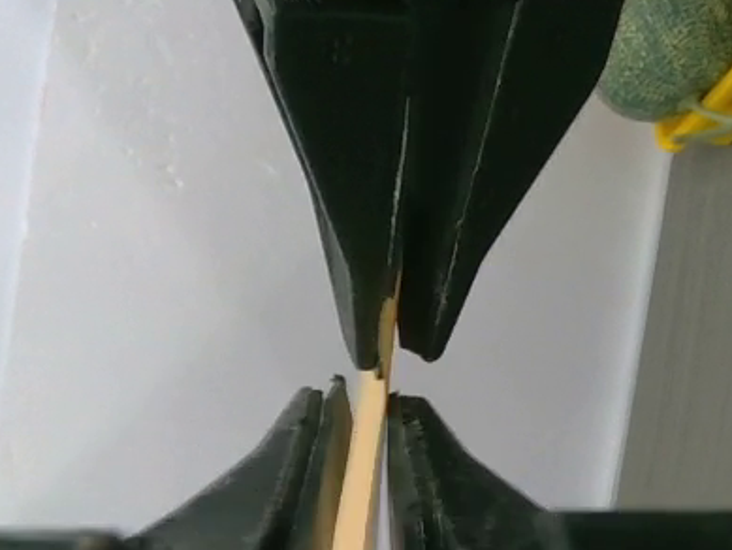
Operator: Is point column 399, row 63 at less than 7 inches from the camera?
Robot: Yes
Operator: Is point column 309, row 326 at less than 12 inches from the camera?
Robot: No
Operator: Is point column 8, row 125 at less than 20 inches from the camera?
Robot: No
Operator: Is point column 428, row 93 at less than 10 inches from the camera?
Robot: Yes
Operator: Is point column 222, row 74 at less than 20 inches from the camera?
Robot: No
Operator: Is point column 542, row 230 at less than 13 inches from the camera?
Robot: No
